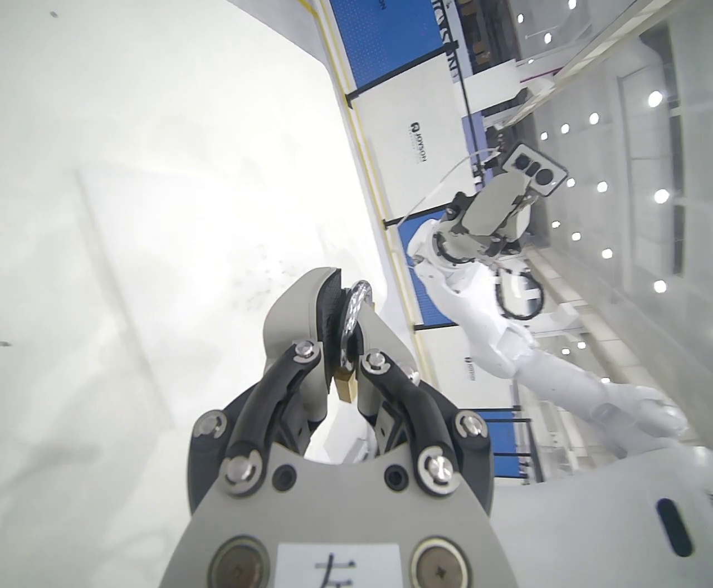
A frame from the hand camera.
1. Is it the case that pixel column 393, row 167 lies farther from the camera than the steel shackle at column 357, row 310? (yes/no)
Yes.
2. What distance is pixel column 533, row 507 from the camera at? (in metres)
About 0.375 metres.
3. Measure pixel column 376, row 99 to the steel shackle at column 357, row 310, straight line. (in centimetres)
About 349.2 centimetres.
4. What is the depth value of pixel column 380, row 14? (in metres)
About 2.439 metres.
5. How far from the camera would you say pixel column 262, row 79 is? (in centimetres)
About 37.0 centimetres.
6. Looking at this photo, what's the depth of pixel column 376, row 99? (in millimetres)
About 2853 millimetres.
